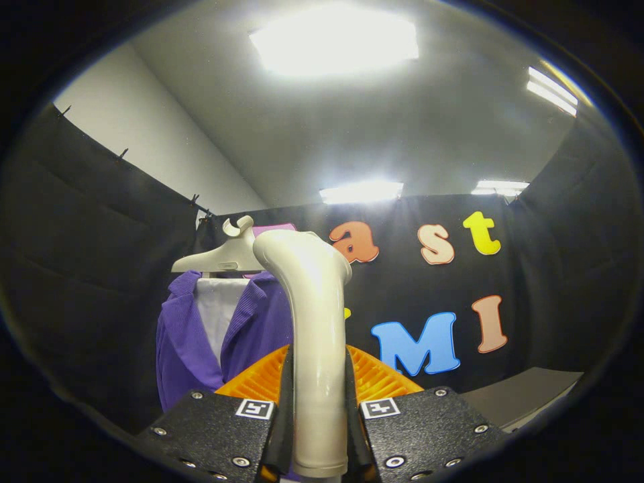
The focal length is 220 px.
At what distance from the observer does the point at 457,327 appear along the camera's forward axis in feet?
2.317

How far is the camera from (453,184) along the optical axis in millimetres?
2754

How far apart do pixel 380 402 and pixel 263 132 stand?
2.553 metres

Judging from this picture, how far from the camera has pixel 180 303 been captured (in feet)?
1.081

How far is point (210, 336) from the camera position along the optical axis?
1.067 feet

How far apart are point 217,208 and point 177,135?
1008 millimetres

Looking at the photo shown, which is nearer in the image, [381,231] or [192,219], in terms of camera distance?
[381,231]

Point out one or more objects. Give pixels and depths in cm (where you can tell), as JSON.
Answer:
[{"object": "cream hanger", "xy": [221, 257]}, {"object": "purple garment", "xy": [187, 342], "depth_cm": 29.4}, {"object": "garment steamer", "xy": [314, 315], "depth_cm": 11.7}]

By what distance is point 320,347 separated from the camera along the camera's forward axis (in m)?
0.104

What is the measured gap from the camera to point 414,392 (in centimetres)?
6.0

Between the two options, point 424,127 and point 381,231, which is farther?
point 424,127

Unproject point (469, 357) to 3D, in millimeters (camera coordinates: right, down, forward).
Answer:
(607, 528, 618)

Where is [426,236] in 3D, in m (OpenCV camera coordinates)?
(0.500, -0.032, 0.974)

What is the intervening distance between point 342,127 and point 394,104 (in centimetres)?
62.8

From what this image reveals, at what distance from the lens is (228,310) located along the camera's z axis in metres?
0.347

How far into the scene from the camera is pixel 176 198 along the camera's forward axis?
3.618ft

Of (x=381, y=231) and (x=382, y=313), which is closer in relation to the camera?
(x=382, y=313)

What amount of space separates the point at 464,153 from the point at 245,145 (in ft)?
8.800
